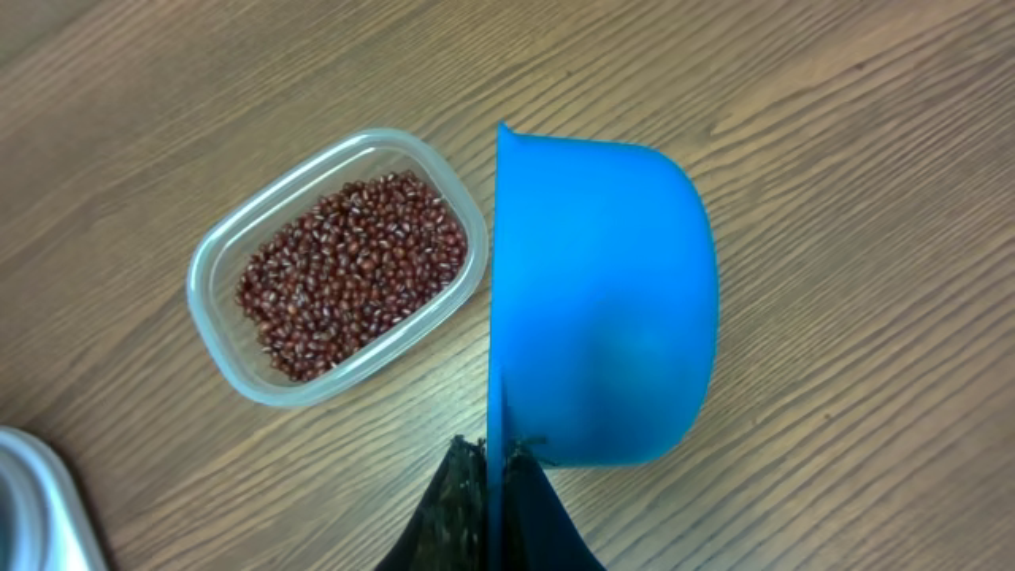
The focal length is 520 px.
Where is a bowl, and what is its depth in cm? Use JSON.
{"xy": [378, 151], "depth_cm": 29.9}
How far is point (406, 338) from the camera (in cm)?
26.9
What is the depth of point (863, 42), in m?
0.35
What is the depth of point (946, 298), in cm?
31.5
